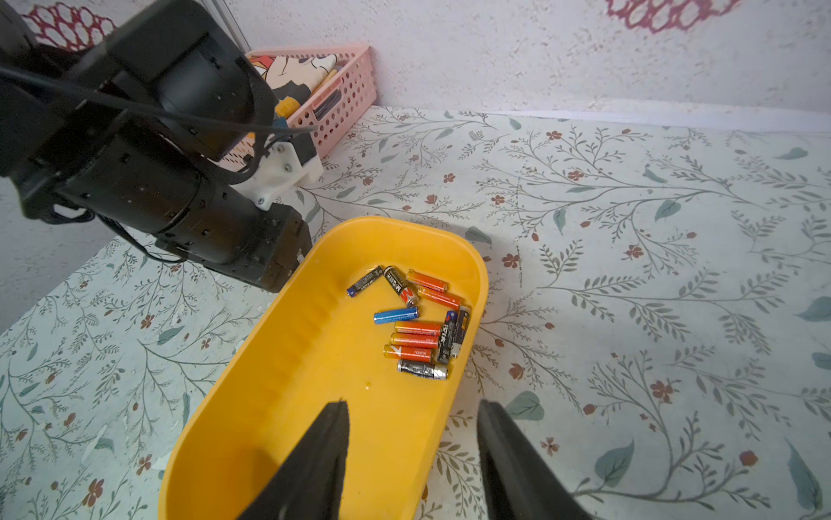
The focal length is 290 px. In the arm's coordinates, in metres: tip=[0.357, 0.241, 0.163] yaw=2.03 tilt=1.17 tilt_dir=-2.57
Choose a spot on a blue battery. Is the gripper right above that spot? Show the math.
Blue battery: pixel (399, 315)
Spot straight below the gripper: (464, 471)
Gap right in the image ~ -0.048 m
Gap up in the image ~ 0.113 m
Image right, in the arm's axes = (cos(yaw), sin(yaw)) = (cos(2.03), sin(2.03)) = (-0.443, 0.896)
Image up, in the arm's axes = (-sin(yaw), cos(yaw)) = (-0.896, -0.443)
Move = gap right * image right + gap up * image up = -0.048 * (-0.443, 0.896) + 0.113 * (-0.896, -0.443) = (-0.080, -0.093) m
Target = tip + move = (0.357, 0.241) + (-0.080, -0.093) = (0.277, 0.148) m
Length of the move = sqrt((-0.080)**2 + (-0.093)**2) = 0.123 m
Lined up (within 0.02 m)? 0.123 >= 0.02, so no
